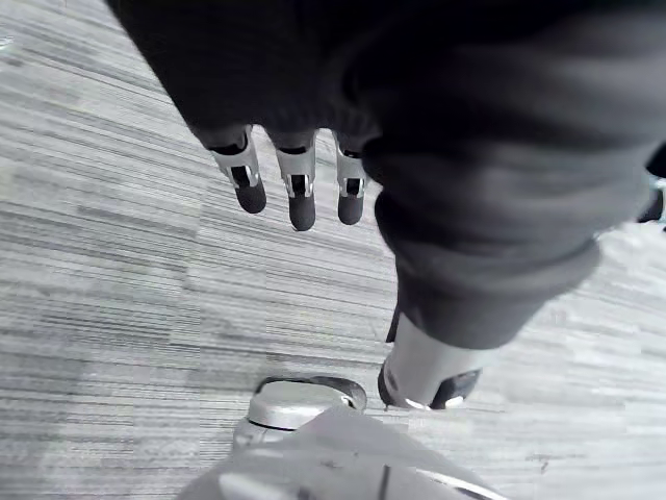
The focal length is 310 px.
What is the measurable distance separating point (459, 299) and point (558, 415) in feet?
3.25

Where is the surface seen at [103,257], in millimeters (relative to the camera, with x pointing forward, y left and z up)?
(523, 395, 5)

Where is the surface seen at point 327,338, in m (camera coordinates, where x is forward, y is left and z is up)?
(0.613, 0.028, -0.151)

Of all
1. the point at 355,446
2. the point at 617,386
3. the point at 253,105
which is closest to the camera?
the point at 253,105

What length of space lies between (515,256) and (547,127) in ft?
0.09

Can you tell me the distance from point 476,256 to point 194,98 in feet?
0.28

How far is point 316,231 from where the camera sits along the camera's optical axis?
647 millimetres

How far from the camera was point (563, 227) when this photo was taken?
0.06 metres

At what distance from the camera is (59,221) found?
51.2cm

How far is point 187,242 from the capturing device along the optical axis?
22.35 inches

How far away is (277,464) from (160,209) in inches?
20.98

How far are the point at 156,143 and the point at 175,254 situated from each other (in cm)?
21.5

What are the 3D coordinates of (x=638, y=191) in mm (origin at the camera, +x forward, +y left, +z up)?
(57, -54, 13)

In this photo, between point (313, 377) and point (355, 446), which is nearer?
point (355, 446)

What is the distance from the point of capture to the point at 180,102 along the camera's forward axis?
0.09 metres

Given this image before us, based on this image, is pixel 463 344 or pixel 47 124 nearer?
pixel 463 344

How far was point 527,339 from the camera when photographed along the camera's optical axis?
32.15 inches

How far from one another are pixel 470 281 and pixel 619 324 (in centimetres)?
122.3

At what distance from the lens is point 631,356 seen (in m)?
0.95

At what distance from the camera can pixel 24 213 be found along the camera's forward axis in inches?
19.62

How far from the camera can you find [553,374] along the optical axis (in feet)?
2.73

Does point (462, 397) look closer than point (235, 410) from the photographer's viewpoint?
Yes

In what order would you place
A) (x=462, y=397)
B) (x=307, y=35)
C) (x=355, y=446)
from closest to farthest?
(x=307, y=35)
(x=462, y=397)
(x=355, y=446)
